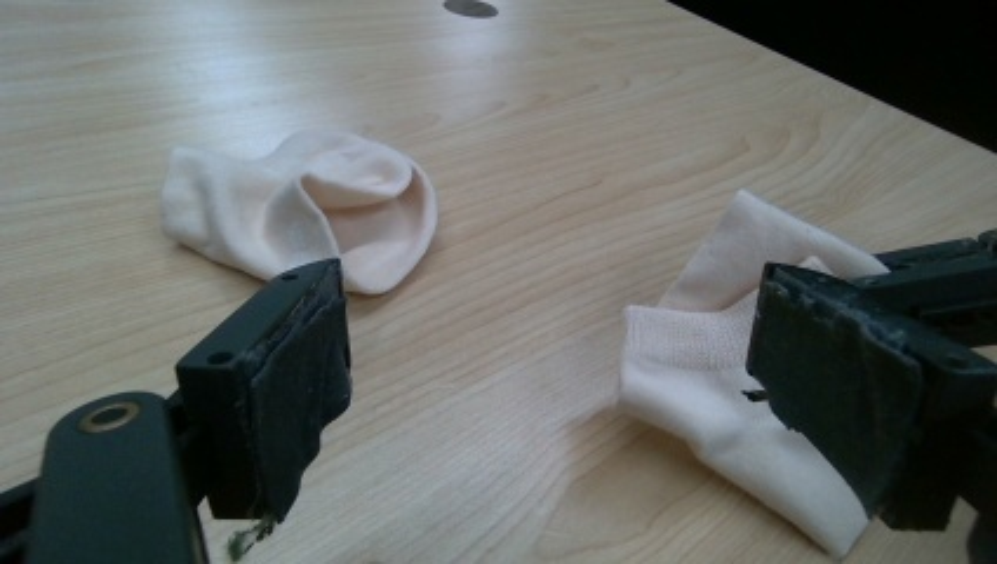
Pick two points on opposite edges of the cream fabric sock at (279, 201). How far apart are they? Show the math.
Actual span: about 10.4 cm
Endpoints: (163, 185), (435, 224)
Span in pixels = sqrt((435 - 163)^2 + (224 - 185)^2) = 275 px
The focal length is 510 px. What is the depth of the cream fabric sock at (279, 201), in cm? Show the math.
Distance = focal length * actual span / span in pixels = 510 * 10.4 / 275 = 19.3 cm
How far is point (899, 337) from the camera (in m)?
0.069
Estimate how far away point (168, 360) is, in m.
0.162
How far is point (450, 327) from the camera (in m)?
0.189
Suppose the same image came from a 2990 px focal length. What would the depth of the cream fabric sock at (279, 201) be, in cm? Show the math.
Distance = focal length * actual span / span in pixels = 2990 * 10.4 / 275 = 113.1 cm
